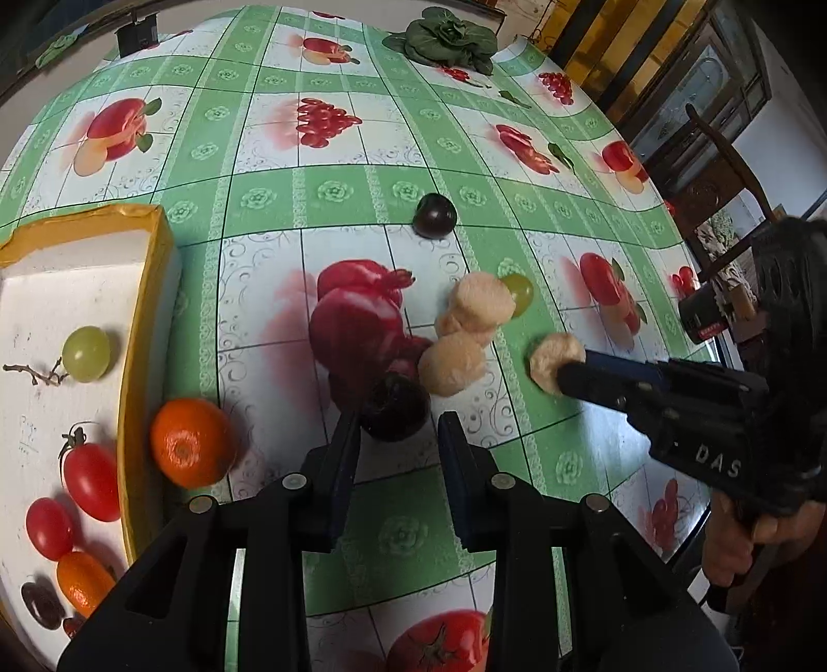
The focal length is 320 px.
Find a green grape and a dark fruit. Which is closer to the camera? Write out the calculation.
Green grape: at (521, 288), depth ≈ 16.7 cm
Dark fruit: at (397, 405), depth ≈ 11.5 cm
Comparison: 11.5 < 16.7
Closer: dark fruit
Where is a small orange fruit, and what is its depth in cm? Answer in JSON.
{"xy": [194, 444], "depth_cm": 9.1}
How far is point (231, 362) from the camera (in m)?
0.131
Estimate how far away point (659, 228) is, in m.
0.298
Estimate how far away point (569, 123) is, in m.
0.355
